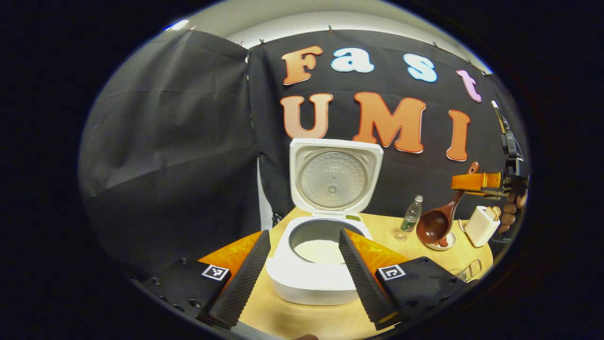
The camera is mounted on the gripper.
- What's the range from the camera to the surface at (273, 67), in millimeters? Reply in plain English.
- It's 789 millimeters away.
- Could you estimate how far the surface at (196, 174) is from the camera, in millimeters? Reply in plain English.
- The surface at (196, 174) sits about 589 millimeters away.
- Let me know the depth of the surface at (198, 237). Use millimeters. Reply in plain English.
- The camera is 594 millimeters from the surface at (198, 237).
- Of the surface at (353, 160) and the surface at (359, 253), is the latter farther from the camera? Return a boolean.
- false
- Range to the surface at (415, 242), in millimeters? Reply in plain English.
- Maybe 425 millimeters.
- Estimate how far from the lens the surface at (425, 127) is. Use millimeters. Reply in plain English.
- 491 millimeters, roughly.
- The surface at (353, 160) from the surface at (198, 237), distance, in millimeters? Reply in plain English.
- About 838 millimeters.
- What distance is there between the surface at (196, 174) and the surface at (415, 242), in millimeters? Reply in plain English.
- 1032 millimeters
